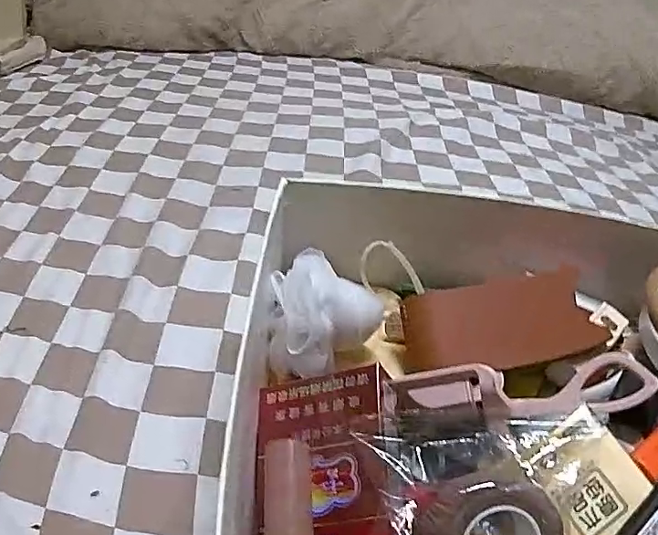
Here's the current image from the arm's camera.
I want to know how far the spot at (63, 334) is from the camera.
339 millimetres

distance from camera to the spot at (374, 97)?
747 millimetres

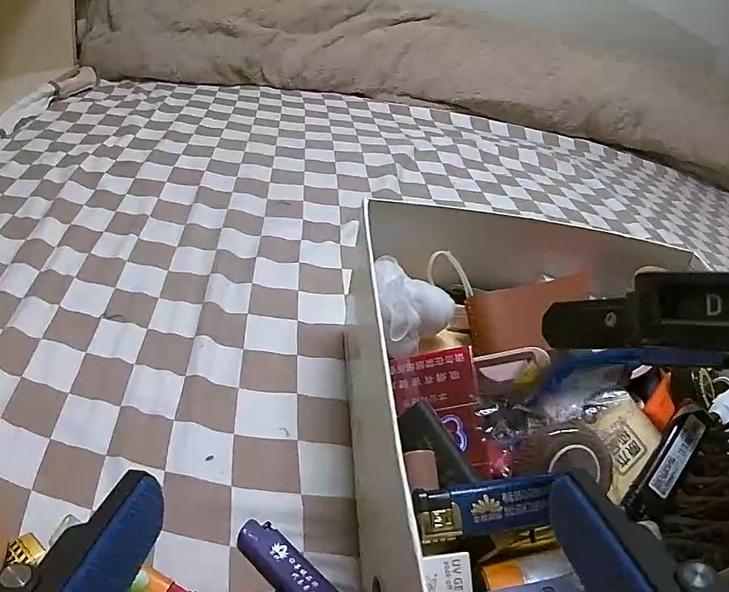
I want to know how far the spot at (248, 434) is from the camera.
275 millimetres

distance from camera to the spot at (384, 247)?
319 millimetres

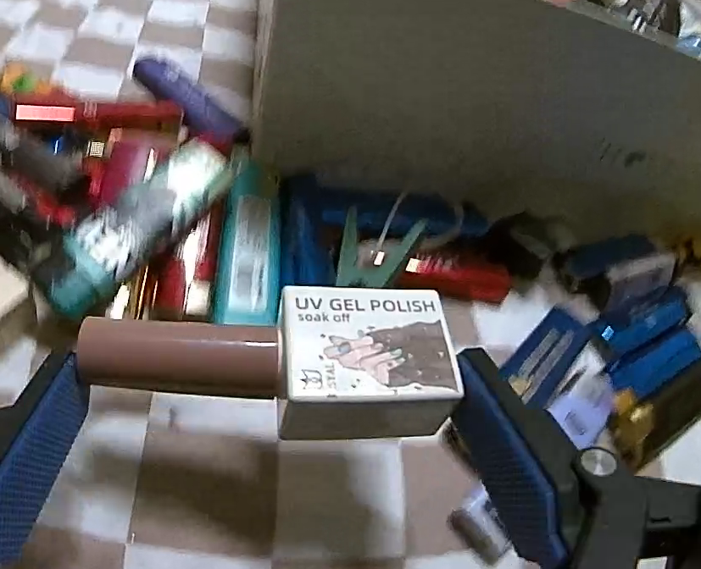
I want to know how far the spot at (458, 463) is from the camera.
163 millimetres

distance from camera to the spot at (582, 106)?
197 millimetres

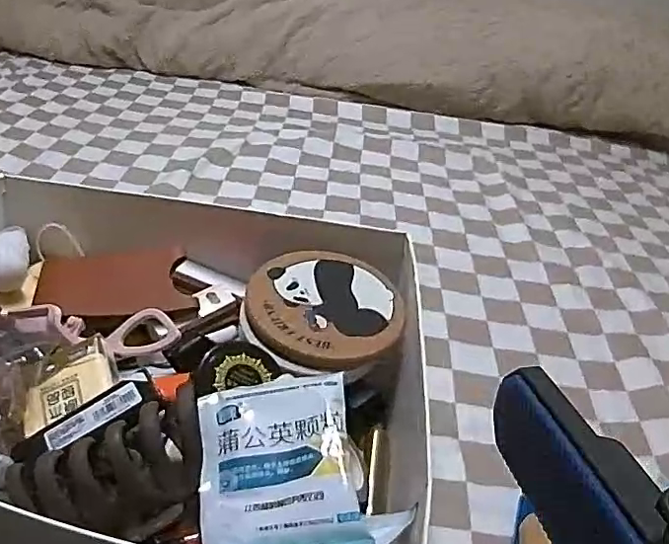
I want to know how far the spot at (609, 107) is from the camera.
926 millimetres

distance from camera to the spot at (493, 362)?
480 millimetres

